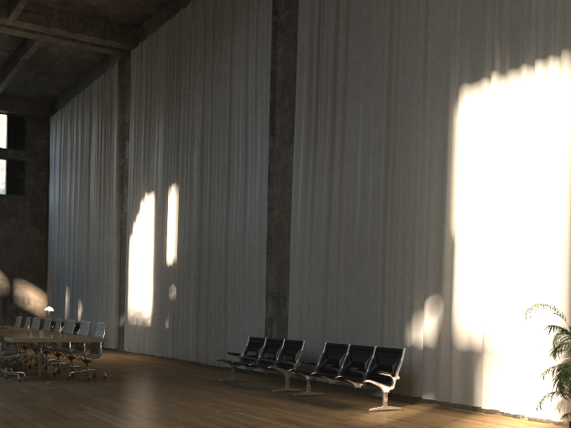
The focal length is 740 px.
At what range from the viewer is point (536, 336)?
29.6 feet

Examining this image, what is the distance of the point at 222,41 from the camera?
1700 cm

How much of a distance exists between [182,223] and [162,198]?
4.47 ft

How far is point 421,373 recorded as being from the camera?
10.7 m

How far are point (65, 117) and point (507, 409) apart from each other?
21879 millimetres

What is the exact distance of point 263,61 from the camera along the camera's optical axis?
1535cm

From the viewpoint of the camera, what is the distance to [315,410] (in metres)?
9.41

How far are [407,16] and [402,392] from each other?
5637 millimetres

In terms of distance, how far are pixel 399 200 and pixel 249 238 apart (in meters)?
4.52

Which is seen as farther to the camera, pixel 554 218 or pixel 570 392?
pixel 554 218

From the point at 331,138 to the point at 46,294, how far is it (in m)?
19.4

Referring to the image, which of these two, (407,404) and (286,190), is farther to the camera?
(286,190)

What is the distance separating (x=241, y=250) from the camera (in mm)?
15313

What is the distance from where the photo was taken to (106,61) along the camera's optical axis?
955 inches

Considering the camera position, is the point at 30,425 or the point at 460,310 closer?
the point at 30,425

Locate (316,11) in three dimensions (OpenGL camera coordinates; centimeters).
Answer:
(54, 354, -1380)

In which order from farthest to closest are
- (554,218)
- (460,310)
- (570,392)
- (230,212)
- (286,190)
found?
1. (230,212)
2. (286,190)
3. (460,310)
4. (554,218)
5. (570,392)

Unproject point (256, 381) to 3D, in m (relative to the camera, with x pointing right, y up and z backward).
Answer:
(-0.53, -3.06, -13.28)

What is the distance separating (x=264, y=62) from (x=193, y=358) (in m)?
6.68

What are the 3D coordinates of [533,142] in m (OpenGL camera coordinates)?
(3.02, 0.85, -9.44)

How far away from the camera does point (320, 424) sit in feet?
27.0

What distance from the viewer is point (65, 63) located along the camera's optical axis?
2506 centimetres

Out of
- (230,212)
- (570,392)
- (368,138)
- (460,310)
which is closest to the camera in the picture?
(570,392)
